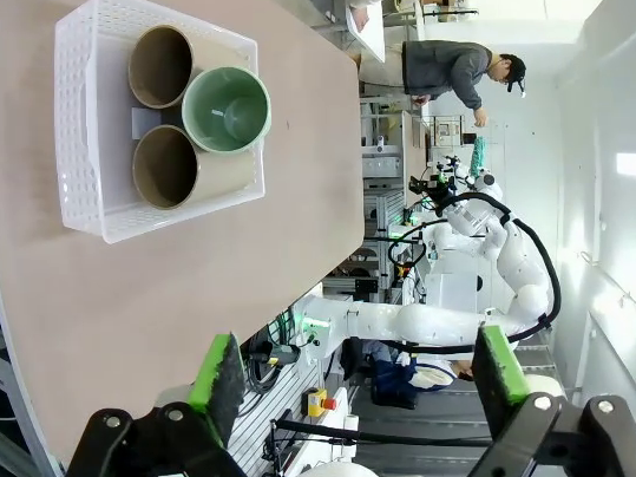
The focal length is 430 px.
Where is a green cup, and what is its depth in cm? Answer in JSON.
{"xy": [227, 111], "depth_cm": 44.5}
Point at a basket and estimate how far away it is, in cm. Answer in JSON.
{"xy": [82, 144], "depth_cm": 29.8}
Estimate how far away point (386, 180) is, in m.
3.346
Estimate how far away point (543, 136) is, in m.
4.298
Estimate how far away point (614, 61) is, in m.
2.874
